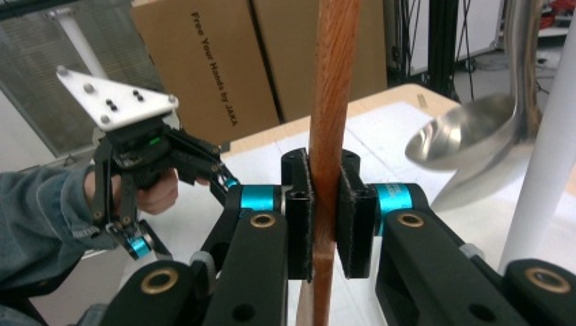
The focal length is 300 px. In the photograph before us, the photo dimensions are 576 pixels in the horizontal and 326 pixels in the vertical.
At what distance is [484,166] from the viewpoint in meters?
0.200

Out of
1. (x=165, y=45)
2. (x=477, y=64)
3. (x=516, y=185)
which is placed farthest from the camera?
(x=477, y=64)

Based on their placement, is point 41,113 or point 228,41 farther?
point 41,113

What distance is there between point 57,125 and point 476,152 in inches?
123.75

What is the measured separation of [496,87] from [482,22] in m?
0.573

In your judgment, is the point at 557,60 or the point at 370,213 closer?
the point at 370,213

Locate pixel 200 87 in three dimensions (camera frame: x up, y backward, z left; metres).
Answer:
(0.468, -1.857, 0.554)

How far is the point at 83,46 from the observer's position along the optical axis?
6.134 ft

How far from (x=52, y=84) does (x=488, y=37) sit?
11.223 feet

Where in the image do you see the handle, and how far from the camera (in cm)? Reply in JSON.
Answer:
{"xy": [336, 82], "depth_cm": 7.8}

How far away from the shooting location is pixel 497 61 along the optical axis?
222.0 cm

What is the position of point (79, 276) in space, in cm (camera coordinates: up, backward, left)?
(-57.0, -145.7, 103.9)

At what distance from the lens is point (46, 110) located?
2429 millimetres

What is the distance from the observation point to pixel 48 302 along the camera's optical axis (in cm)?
136.9

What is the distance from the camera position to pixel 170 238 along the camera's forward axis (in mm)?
400

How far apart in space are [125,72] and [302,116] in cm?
159.0

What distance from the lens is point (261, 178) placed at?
46.4 cm

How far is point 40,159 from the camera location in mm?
2602
